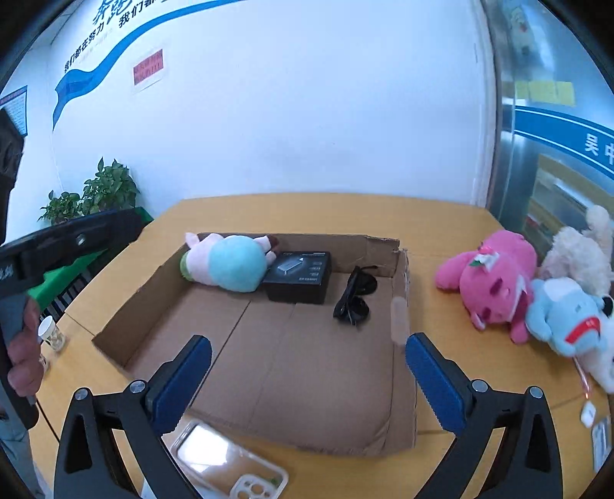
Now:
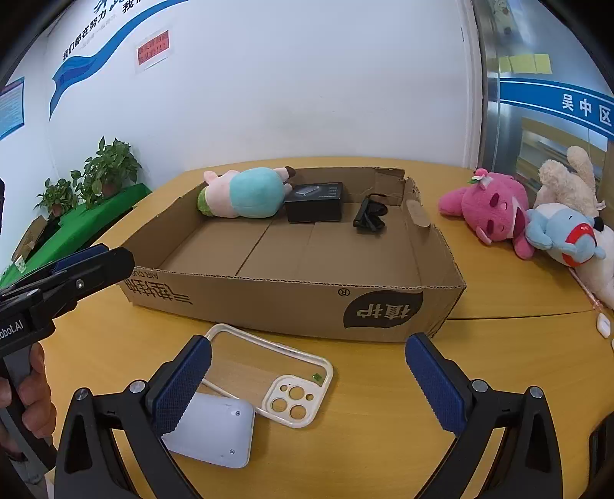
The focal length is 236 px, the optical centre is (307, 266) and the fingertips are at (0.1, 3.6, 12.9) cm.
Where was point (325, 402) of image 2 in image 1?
out of view
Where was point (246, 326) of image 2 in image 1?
[218, 427]
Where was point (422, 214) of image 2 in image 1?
[404, 322]
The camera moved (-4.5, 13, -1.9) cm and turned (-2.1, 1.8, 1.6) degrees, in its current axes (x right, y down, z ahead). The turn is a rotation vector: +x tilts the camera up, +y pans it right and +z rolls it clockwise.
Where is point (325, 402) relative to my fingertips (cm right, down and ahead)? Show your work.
Same point in image 1: out of view, so can't triangulate
Estimated depth ≈ 18.9 cm
Right of the camera ≈ 1.6 cm
Down from the camera ≈ 12.3 cm
From the fingertips = (right, down, depth) − fingertips = (1.6, 12.3, 18.9) − (0.1, 3.6, 12.9) = (1.5, 8.7, 6.0) cm
Between the fingers? no
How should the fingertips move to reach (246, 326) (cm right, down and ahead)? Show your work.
Same point in image 1: (218, 427)
Lens distortion: too large to triangulate
Estimated depth ≈ 25.2 cm
Right of the camera ≈ -6.8 cm
Down from the camera ≈ 6.6 cm
From the fingertips = (right, down, depth) − fingertips = (-6.8, 6.6, 25.2) − (0.1, 3.6, 12.9) = (-6.9, 3.0, 12.3) cm
Between the fingers? no
